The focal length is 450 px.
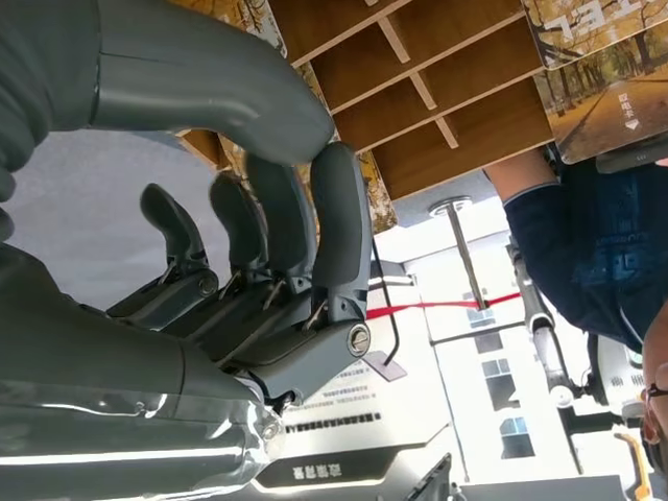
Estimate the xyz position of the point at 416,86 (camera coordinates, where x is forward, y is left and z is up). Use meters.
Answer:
(0.161, -0.030, 0.059)

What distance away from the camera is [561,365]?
1559 mm

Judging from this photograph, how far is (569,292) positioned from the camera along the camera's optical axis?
0.58 m

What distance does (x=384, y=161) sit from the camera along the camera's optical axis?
20.4 centimetres

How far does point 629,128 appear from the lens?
0.528 feet

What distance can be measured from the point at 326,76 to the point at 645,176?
0.55 meters

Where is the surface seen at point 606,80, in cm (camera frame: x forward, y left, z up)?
(16.1, -9.8, 6.1)

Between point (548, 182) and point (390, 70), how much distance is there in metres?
0.54

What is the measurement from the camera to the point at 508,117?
0.590 feet

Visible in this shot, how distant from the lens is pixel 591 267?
566 mm

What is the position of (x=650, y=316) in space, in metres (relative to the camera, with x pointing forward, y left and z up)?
(0.511, -0.363, -0.076)

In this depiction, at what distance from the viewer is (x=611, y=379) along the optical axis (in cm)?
138.4

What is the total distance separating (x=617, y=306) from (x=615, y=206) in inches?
4.95

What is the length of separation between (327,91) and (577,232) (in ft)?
1.74

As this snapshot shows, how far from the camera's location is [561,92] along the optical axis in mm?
166

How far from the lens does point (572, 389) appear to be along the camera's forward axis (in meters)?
1.51

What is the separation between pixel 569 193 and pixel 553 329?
1.16 meters
